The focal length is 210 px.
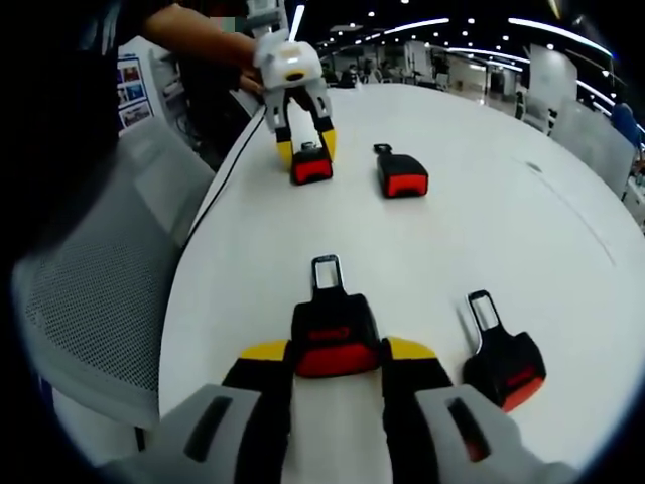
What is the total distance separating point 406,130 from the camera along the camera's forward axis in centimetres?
38.8

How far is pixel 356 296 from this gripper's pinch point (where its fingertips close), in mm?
34

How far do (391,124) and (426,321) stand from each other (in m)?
0.45

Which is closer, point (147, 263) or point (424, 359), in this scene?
point (424, 359)

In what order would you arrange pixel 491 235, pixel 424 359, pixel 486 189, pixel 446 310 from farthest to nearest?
1. pixel 486 189
2. pixel 491 235
3. pixel 446 310
4. pixel 424 359

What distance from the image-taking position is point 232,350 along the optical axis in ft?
0.44

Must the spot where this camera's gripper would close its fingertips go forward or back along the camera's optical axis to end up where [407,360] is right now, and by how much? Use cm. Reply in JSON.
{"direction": "back", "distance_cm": 4.5}

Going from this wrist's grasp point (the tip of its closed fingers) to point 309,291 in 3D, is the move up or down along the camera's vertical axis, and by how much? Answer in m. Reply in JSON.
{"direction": "up", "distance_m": 0.027}

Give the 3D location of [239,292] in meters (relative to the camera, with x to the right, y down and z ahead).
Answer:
(-0.078, 0.039, 0.168)

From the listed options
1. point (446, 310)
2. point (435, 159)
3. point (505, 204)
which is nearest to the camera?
point (446, 310)

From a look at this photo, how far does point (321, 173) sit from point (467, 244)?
0.626ft

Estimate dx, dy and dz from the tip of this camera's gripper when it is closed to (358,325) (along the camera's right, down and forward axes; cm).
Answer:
(1.2, -1.8, -1.2)

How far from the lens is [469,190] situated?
222 millimetres

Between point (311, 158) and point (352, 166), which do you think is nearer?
point (311, 158)

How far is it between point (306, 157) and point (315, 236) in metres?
0.13

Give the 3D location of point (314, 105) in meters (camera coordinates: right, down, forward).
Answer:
(-0.021, -0.202, 0.255)

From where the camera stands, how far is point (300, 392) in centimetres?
11.0

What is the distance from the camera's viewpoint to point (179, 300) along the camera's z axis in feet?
0.55

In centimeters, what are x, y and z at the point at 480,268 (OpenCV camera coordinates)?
(12.8, 1.8, 14.8)

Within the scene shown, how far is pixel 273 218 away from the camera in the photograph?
0.756 feet

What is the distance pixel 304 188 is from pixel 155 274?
216 mm

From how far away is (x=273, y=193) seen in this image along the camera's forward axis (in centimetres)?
26.9

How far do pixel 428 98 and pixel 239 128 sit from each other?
96.9cm

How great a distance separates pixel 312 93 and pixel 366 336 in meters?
0.30

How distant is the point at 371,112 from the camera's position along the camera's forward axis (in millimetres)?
528

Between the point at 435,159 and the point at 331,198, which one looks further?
the point at 435,159

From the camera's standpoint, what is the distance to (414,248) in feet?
0.57
